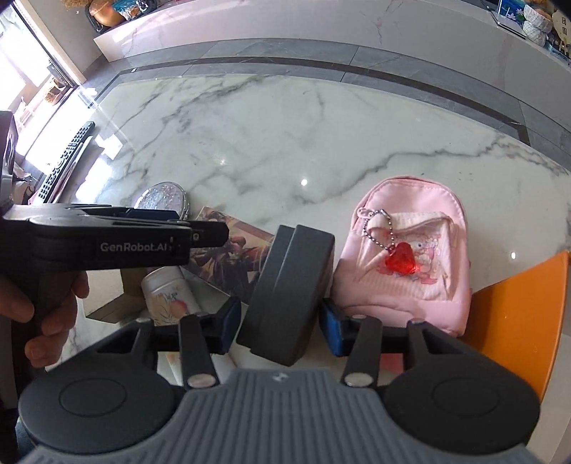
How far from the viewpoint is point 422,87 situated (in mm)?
797

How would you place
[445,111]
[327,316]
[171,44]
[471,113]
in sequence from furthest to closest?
[171,44]
[471,113]
[445,111]
[327,316]

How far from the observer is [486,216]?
20.0 centimetres

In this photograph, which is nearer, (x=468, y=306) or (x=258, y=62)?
(x=468, y=306)

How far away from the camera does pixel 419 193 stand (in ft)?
0.559

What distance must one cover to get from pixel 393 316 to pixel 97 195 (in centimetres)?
37.5

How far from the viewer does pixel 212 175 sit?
27.2 centimetres

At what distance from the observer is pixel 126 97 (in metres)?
0.396

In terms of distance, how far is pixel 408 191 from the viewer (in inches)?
6.88

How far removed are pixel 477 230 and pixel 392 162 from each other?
10.6cm

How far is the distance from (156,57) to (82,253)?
186.3 centimetres

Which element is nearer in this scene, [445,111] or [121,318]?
[121,318]

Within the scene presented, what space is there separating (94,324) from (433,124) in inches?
17.42

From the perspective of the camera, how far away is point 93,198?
0.305 m

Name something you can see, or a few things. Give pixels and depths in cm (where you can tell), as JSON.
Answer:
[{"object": "black remote", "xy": [66, 160], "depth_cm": 34.5}, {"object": "dark grey box", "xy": [289, 292], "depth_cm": 12.0}, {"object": "pink mini backpack", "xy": [407, 257], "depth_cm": 14.8}, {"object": "orange chair", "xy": [517, 321]}, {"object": "card box", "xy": [232, 257], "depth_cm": 20.5}, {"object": "small white jar", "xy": [171, 292], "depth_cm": 20.1}]

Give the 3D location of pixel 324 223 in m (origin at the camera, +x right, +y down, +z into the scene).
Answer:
(0.037, -0.014, 0.228)

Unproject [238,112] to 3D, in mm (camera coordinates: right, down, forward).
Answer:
(-53, -157, 303)

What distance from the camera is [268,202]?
246mm
